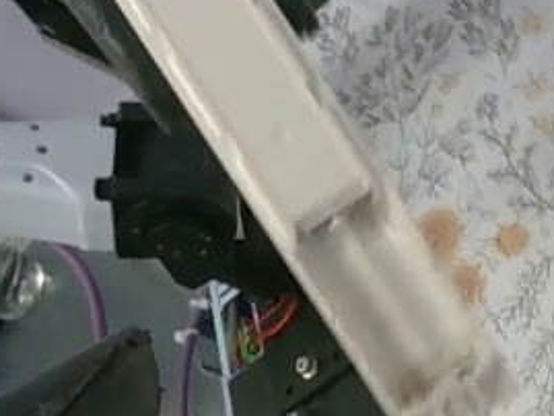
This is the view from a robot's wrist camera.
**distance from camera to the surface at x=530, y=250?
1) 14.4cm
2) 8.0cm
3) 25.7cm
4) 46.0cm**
4)

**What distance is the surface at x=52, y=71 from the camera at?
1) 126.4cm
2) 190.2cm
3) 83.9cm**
3)

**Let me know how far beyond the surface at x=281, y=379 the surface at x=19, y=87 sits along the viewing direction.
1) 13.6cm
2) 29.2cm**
2)

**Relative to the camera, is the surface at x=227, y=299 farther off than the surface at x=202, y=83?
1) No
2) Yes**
2)

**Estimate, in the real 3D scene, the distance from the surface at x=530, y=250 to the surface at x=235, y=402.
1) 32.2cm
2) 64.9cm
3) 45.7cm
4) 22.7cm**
4)

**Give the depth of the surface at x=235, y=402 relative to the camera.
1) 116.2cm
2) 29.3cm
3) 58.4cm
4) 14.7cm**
3)

